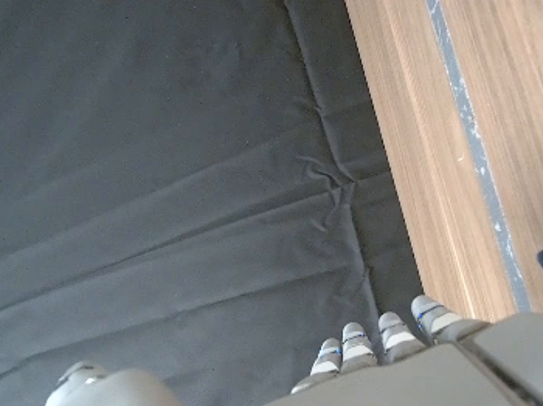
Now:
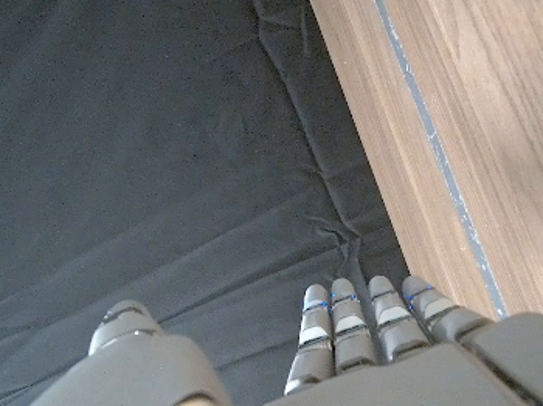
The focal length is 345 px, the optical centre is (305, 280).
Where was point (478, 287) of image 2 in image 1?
[475, 204]
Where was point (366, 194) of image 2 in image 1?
[366, 135]
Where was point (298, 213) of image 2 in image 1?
[289, 150]
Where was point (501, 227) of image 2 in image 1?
[508, 93]
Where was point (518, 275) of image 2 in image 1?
[524, 156]
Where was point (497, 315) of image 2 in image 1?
[494, 233]
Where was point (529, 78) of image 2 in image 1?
out of view
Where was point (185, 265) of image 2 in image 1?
[163, 199]
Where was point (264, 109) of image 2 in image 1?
[262, 35]
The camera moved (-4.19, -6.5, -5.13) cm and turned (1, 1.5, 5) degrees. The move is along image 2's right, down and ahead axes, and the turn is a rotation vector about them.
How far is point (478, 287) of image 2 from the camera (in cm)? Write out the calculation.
Same point in image 1: (475, 204)
Lens distortion: small, but non-square pixels can throw off triangulation
Depth ≈ 31.7 cm
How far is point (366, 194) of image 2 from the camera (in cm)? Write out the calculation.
Same point in image 1: (366, 135)
Lens distortion: small, but non-square pixels can throw off triangulation
Depth ≈ 56.6 cm
